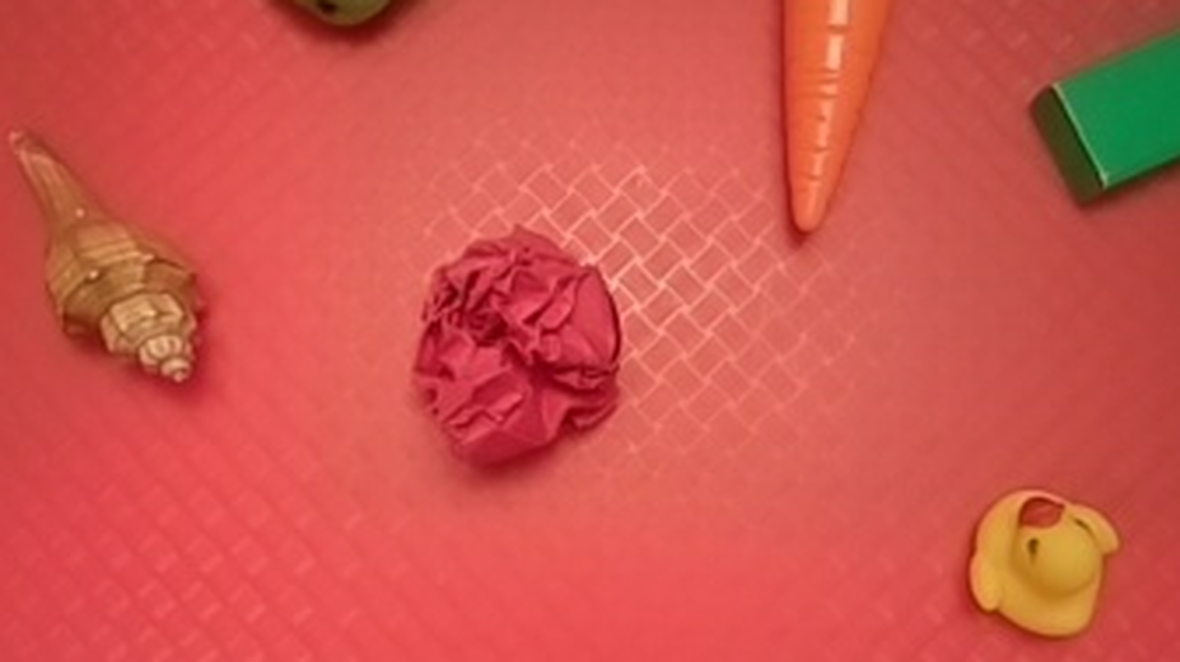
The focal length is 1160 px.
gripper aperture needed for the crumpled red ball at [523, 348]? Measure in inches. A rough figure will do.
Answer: That'd be about 2 inches.
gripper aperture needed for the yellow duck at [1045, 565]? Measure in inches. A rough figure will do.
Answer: That'd be about 1 inch.
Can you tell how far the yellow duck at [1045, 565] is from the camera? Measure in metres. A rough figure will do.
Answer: I'd say 0.25 metres.
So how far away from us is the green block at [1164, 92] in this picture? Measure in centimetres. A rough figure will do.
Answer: The depth is 26 centimetres.
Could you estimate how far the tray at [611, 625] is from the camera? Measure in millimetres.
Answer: Roughly 265 millimetres.
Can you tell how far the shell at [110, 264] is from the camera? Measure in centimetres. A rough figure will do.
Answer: That's 26 centimetres.
